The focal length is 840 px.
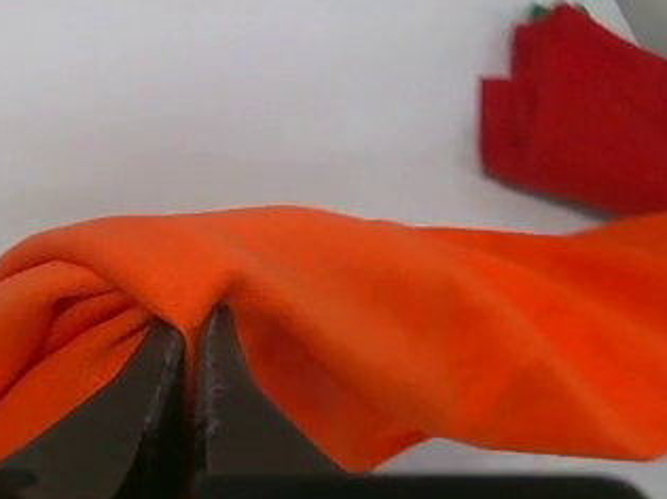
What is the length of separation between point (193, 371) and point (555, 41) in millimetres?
746

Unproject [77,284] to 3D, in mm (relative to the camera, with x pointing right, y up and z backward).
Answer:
(-46, -6, -147)

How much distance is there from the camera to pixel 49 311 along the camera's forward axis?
0.486 ft

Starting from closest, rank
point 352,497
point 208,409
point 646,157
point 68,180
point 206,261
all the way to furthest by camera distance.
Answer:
1. point 352,497
2. point 208,409
3. point 206,261
4. point 68,180
5. point 646,157

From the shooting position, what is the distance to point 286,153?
2.250 ft

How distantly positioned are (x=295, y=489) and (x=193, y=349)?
9.2 centimetres

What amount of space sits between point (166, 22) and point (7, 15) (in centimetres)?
13.1

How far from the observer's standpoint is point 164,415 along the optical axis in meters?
0.10

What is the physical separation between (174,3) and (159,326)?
621 mm

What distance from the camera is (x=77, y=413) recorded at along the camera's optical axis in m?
0.09

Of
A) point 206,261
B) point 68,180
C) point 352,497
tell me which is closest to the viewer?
point 352,497

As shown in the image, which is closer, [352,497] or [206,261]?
[352,497]

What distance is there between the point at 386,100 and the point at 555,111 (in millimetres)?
147

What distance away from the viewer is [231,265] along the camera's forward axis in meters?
0.15

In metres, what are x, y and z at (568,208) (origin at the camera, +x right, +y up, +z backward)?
(0.212, 0.038, -0.791)

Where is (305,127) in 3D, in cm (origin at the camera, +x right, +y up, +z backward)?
(-2.4, 10.3, -70.3)

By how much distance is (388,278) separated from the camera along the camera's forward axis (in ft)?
0.60

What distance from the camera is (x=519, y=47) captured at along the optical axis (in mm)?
834

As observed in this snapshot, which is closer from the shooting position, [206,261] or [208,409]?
[208,409]

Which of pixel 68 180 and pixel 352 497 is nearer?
pixel 352 497

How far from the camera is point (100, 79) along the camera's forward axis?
640 millimetres

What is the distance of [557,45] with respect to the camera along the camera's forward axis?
31.23 inches
